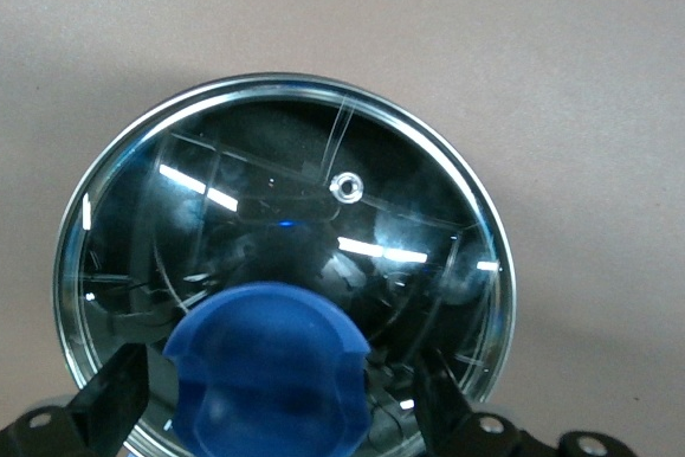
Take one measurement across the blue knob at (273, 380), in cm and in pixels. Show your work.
Physical size: about 5.4 cm
Edge pixels: (179, 384), (364, 378)
Size in the image = sqrt((364 - 179)^2 + (384 - 378)^2) = 185 px
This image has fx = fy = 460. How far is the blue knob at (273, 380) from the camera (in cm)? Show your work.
Distance = focal length * physical size / size in the image = 460 * 5.4 / 185 = 13.4 cm
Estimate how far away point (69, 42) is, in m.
0.236
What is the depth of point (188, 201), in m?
0.174
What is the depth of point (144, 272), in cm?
17.9
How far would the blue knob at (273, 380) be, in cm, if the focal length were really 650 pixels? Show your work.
Distance = focal length * physical size / size in the image = 650 * 5.4 / 185 = 19.0 cm
